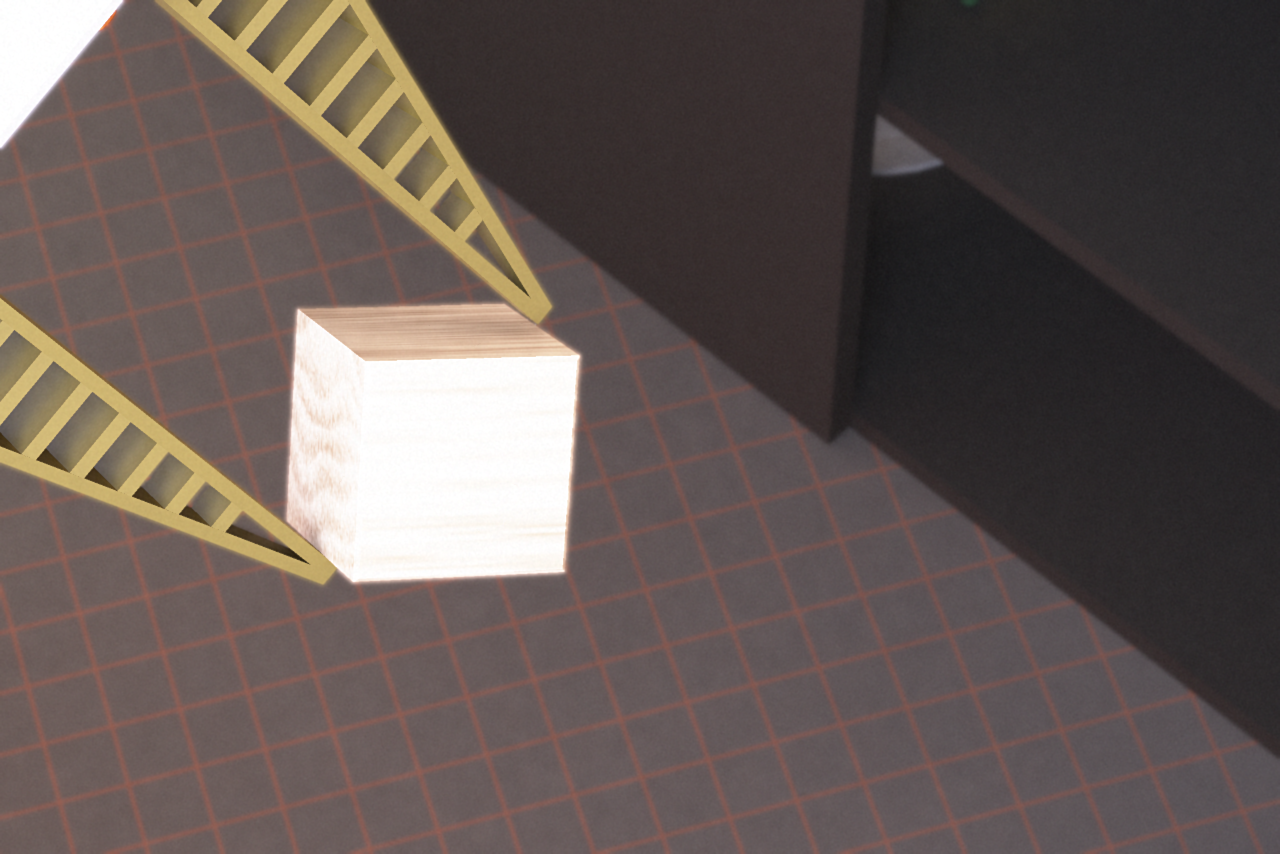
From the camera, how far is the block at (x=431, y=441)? roughly 0.72 m
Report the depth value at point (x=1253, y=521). roughly 1.97 m
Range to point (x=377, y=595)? roughly 1.96 m
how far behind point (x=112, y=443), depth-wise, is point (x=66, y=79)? roughly 1.40 m
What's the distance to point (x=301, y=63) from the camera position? roughly 0.72 m
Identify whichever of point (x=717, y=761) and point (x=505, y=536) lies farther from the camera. point (x=717, y=761)
